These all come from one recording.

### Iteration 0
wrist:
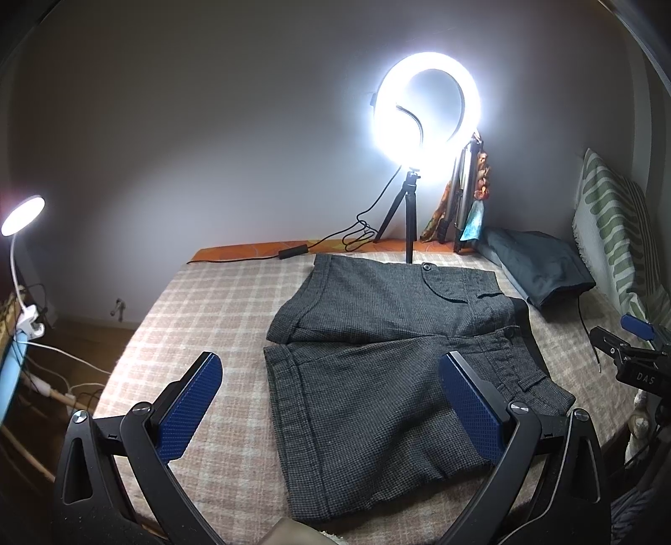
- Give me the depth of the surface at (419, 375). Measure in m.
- 0.275 m

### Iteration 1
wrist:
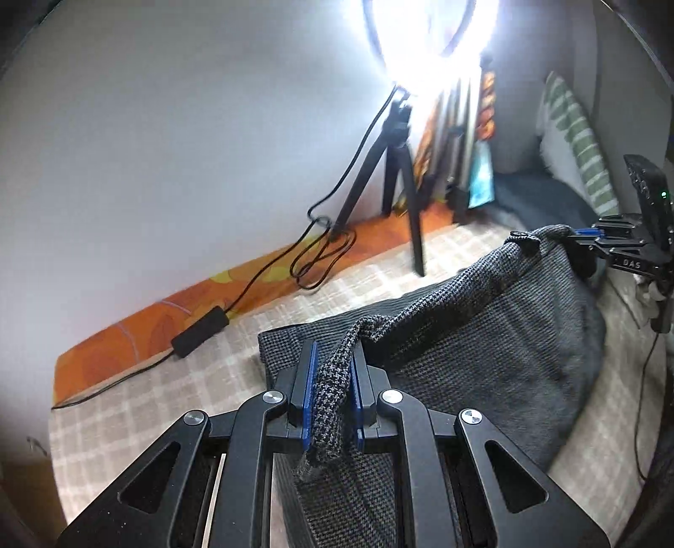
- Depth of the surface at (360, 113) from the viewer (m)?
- 0.256 m
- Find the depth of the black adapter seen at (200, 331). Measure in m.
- 0.235 m
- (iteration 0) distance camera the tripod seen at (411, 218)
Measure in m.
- 0.540 m
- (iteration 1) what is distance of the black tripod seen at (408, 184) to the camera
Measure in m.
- 0.269 m
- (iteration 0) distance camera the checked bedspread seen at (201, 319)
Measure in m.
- 0.403 m
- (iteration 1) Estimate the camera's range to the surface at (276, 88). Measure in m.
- 0.196 m
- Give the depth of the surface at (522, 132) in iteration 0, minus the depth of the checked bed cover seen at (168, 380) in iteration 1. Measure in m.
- 0.281 m
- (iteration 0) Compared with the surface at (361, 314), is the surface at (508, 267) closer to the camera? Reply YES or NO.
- NO
